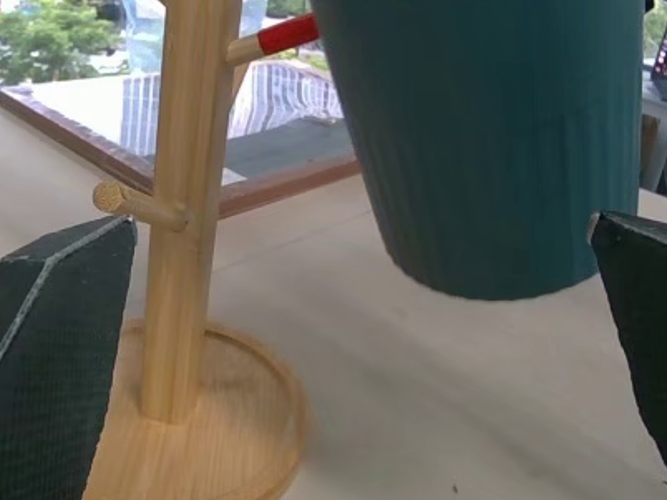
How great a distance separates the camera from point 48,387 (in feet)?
0.23

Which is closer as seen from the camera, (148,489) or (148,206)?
(148,206)

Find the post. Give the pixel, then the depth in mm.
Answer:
(199, 127), 208 mm

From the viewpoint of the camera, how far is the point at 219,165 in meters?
0.22

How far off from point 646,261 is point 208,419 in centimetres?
22.7

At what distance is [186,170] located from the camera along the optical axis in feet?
0.71

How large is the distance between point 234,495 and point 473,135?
16.5 cm

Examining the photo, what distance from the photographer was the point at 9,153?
1.652 ft

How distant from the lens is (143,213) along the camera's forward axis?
0.642 feet

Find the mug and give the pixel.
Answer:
[488, 80]

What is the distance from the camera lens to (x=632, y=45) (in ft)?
0.55

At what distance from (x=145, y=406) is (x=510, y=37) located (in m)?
0.20

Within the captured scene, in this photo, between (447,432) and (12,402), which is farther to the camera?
(447,432)

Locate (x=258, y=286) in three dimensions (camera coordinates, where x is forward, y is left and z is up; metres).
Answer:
(0.393, 0.045, -0.021)

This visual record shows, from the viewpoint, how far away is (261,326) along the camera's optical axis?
0.36 meters

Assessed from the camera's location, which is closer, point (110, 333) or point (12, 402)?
point (12, 402)

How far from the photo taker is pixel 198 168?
216mm

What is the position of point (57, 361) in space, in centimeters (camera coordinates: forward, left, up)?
(7.1, 3.0, -1.2)

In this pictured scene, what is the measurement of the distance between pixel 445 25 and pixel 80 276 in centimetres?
10.8
